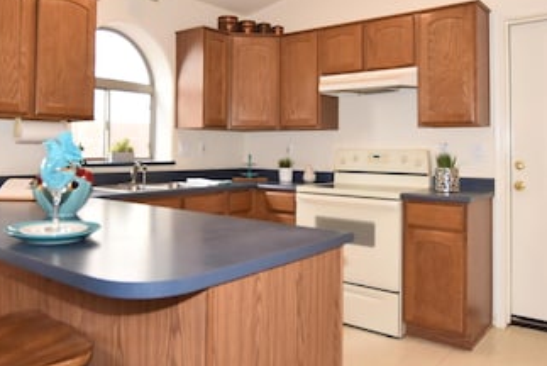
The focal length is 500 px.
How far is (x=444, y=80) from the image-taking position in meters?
3.37

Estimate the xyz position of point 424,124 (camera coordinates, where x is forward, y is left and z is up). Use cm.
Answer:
(350, -101, 41)

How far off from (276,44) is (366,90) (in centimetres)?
90

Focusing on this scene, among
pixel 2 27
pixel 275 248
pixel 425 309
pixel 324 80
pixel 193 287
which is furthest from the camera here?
pixel 324 80

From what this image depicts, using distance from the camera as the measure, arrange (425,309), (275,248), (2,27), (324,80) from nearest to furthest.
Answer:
(275,248) → (2,27) → (425,309) → (324,80)

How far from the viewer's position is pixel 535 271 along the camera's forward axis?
3548 mm

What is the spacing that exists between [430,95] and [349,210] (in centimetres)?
94

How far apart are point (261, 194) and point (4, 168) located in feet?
6.15

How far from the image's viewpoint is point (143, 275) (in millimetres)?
1063

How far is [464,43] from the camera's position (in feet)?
10.8

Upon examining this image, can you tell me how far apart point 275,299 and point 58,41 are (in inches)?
87.4

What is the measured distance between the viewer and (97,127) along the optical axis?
12.2 ft

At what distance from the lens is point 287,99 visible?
4.15 meters

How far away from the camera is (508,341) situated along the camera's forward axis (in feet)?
10.9

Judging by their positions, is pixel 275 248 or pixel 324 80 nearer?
pixel 275 248

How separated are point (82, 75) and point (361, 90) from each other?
78.9 inches

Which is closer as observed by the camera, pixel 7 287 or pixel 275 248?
pixel 275 248

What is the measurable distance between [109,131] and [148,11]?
3.27 ft

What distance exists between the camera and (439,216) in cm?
315

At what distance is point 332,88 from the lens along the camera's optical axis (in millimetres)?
3849

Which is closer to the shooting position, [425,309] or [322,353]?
[322,353]

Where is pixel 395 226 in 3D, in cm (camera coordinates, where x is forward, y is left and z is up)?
(325, -74, -25)

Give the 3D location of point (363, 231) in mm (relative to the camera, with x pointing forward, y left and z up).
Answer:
(3394, -571, -300)
